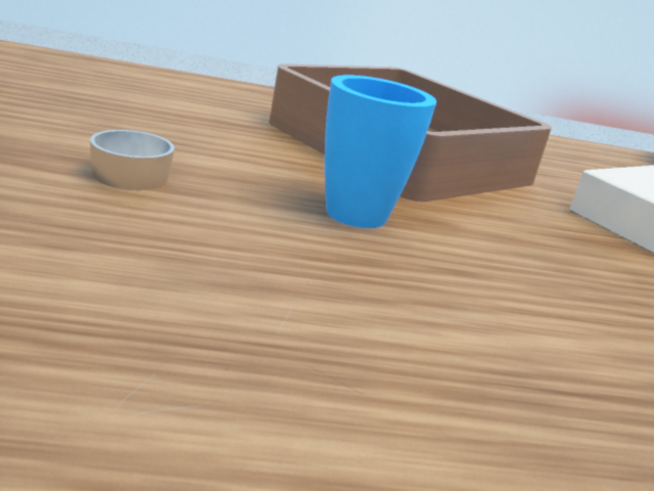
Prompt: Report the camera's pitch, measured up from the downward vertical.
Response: 66°

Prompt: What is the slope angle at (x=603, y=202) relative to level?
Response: 90°

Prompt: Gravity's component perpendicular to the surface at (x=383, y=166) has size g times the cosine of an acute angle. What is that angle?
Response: 81°

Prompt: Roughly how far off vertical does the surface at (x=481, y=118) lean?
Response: 0°

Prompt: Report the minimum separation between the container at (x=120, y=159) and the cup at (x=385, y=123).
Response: 7.0 cm

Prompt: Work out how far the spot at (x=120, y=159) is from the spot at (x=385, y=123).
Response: 11.7 cm

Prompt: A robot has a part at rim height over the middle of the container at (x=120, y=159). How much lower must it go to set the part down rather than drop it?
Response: 1.2 cm

